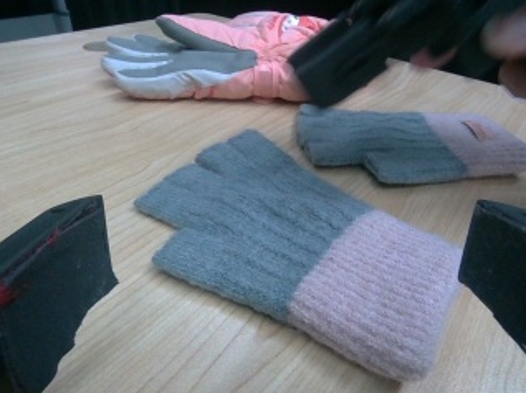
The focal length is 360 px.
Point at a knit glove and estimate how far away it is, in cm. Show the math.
Location: (278, 243)
Opposite edges: (164, 179), (446, 315)
Size in pixels = sqrt((446 - 164)**2 + (315 - 179)**2) = 313 px
Actual size ~ 15.2 cm
Distance = focal length * actual size / size in pixels = 360 * 15.2 / 313 = 17.5 cm
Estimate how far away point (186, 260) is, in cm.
16.1
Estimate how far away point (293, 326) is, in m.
0.14
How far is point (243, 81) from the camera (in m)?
0.31
